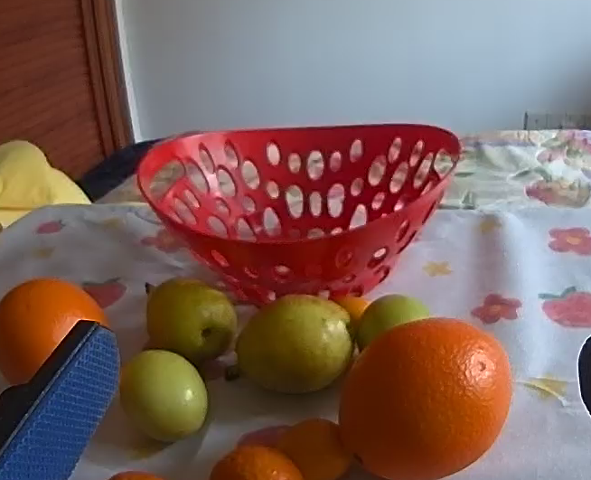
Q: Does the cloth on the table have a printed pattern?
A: Yes, it has flowers and strawberries.
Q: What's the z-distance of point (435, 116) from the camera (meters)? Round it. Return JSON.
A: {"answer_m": 2.2}
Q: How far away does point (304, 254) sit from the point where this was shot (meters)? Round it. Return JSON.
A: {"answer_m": 0.3}
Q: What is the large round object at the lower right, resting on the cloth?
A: It is an orange.
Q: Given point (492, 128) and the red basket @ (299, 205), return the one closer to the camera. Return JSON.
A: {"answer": "red basket @ (299, 205)"}
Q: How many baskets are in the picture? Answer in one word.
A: One
